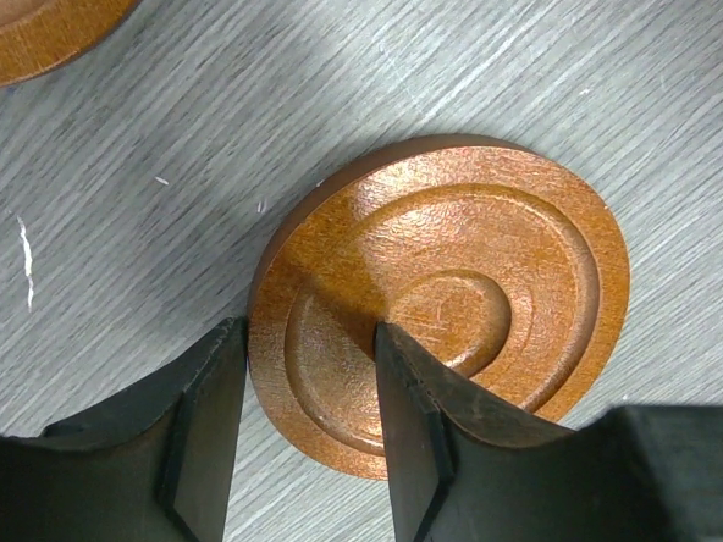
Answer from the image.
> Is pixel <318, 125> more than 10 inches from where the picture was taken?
No
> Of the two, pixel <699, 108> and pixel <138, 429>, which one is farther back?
Pixel <699, 108>
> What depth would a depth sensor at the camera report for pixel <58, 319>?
5.3 inches
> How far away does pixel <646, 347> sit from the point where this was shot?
7.3 inches
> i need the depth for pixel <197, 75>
4.6 inches
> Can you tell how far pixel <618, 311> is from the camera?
6.3 inches
